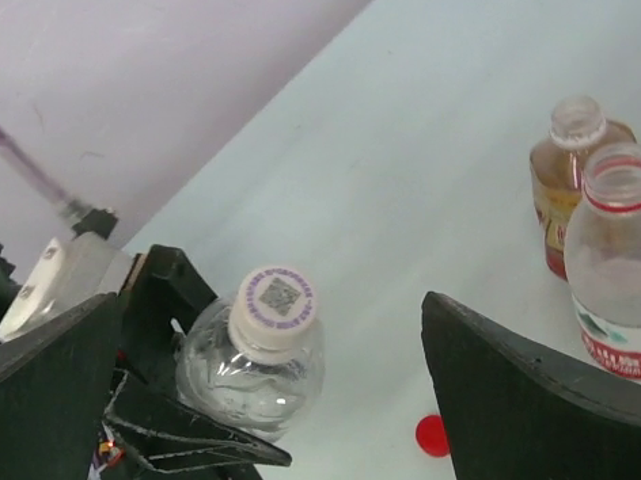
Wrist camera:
Operator: Estimate the camera's range to the white cap near (x=272, y=315). Give it in inches. Number only.
Robot: 7.3
Operator: At what distance from the camera does the plain bottle near (x=250, y=364) appear? Give it in inches. Number only.
Robot: 8.4
Operator: how wide would u say the plain bottle near (x=250, y=364) is
Give it in inches. Number only.
Robot: 2.4
